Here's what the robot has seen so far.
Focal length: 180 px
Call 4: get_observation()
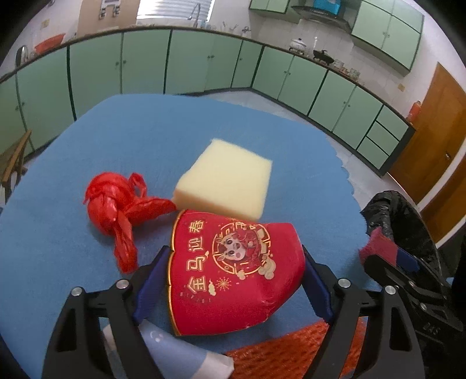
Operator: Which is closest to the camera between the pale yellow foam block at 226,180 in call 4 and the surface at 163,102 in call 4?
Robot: The pale yellow foam block at 226,180 in call 4
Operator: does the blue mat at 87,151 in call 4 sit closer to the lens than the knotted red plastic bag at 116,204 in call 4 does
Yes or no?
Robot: No
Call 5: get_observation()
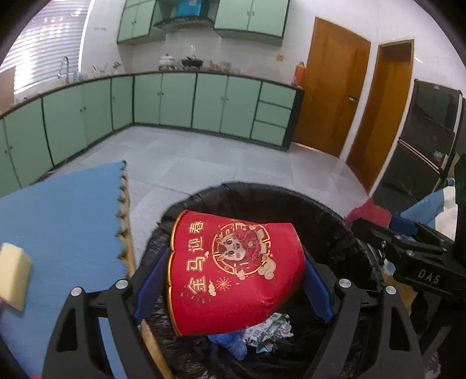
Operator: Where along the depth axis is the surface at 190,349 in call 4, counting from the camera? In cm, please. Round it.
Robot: ~7 cm
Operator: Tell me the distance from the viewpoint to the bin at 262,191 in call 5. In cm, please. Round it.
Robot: ~30 cm
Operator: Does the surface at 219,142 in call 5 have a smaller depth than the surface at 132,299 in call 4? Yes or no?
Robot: No
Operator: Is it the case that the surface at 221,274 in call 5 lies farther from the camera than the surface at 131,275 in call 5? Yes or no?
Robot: No
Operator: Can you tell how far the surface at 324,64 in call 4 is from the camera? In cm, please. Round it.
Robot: ~148 cm
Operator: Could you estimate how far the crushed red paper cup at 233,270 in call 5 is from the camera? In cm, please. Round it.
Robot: ~9 cm
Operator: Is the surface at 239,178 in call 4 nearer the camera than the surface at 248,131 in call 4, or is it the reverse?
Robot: The surface at 239,178 in call 4
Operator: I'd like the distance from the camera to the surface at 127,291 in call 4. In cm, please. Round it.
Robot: ~6 cm
